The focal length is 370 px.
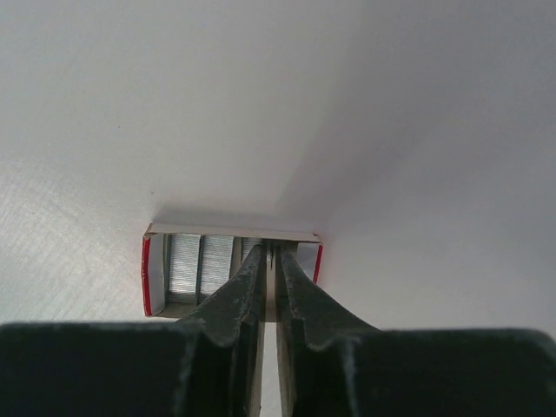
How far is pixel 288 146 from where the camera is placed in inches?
5.56

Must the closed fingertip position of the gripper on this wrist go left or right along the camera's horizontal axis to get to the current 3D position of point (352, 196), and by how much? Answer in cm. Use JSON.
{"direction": "right", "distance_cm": 3.3}

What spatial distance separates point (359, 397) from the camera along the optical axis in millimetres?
32

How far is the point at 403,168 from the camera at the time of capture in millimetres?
148

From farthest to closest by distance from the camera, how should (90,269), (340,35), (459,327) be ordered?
(459,327) > (90,269) > (340,35)

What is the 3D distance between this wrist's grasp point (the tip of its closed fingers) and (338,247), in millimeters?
30

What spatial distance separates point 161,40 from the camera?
0.126 m

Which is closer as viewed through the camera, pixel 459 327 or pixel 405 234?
pixel 405 234

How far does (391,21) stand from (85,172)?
123mm

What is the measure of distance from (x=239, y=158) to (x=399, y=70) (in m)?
0.066

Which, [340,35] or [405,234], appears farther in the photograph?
[405,234]

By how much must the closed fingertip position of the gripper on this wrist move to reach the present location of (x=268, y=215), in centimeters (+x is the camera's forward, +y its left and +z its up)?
(0.1, 0.0, 1.4)

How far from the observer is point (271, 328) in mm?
167

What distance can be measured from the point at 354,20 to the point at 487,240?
0.351ft

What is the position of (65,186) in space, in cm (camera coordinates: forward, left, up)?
(14.0, 8.0, 0.8)

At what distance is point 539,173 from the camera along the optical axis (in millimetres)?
153

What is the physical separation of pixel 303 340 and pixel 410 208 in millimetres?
108

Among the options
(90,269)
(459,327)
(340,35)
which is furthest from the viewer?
(459,327)

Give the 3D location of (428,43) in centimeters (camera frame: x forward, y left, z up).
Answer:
(13.3, -5.4, 5.9)

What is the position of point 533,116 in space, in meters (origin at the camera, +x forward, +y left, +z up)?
(0.145, -0.099, 0.036)

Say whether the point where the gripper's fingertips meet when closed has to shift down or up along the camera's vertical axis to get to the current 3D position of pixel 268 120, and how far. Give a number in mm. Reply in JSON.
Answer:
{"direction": "up", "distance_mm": 50}

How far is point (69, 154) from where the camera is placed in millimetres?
136

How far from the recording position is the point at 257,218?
150 mm

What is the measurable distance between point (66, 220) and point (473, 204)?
0.164 metres

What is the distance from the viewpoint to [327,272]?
161mm

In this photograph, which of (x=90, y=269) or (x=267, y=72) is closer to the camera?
(x=267, y=72)

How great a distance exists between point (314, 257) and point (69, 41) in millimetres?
119
